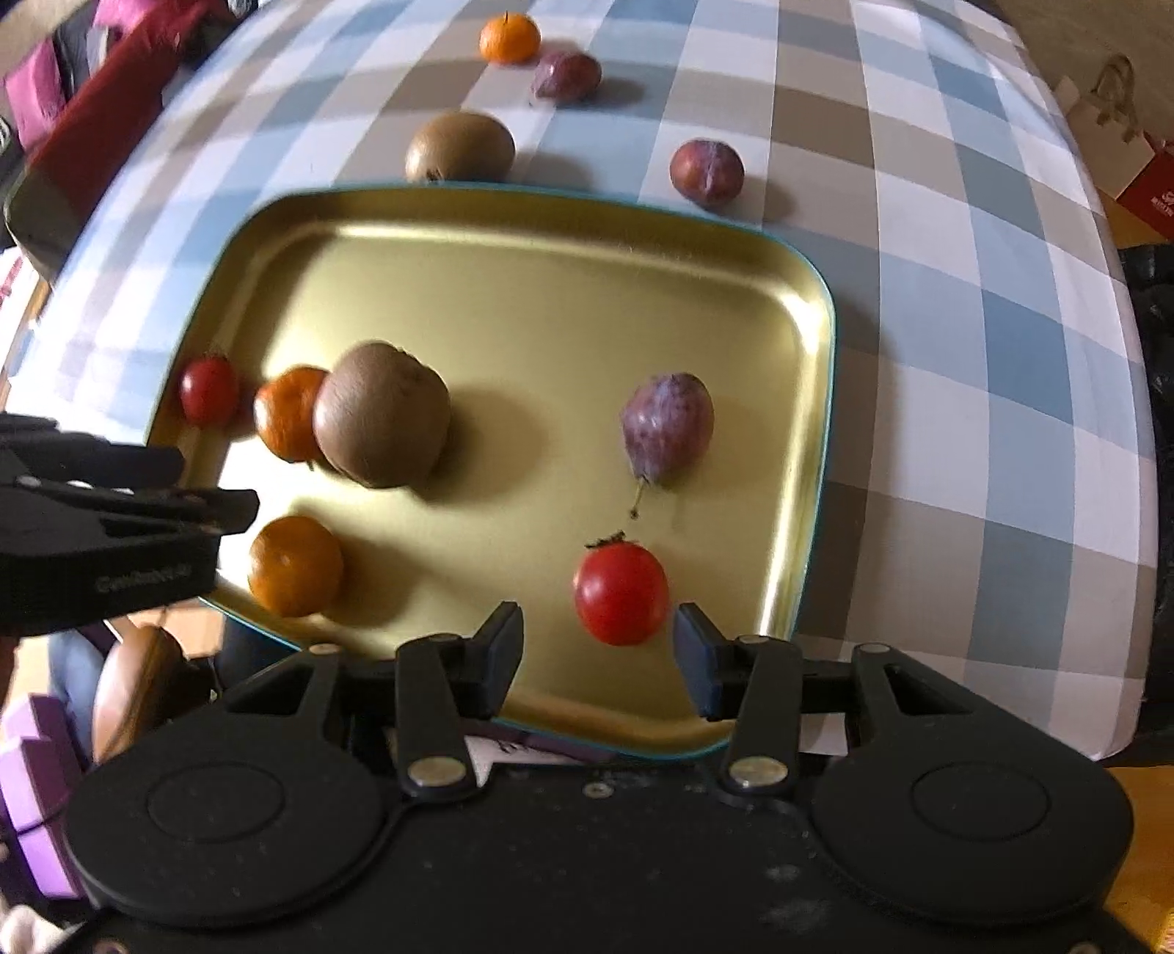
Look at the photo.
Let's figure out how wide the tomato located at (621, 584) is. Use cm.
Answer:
3.3 cm.
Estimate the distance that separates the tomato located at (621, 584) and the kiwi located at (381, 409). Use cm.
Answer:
10.6 cm.
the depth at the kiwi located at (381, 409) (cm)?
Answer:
18.7 cm.
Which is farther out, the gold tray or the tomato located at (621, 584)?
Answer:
The gold tray.
